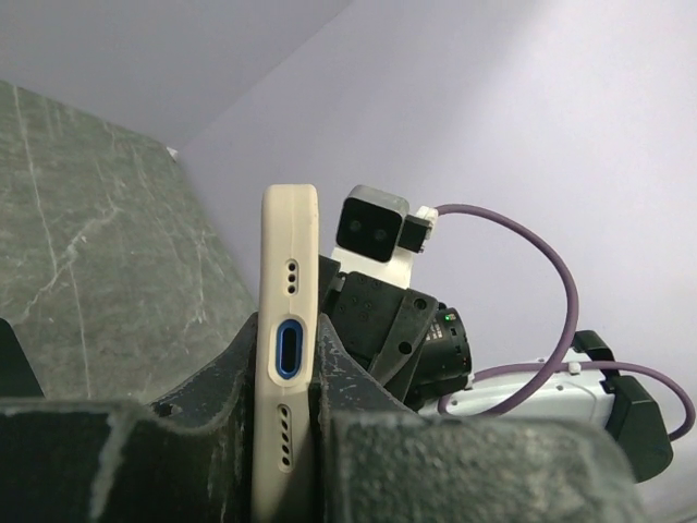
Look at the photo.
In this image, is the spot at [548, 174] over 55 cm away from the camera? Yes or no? yes
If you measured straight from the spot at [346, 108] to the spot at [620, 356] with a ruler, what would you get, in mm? 629
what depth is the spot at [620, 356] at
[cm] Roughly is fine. 78
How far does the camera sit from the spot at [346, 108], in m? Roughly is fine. 0.88
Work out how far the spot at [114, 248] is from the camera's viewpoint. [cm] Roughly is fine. 59
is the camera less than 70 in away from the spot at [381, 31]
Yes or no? yes
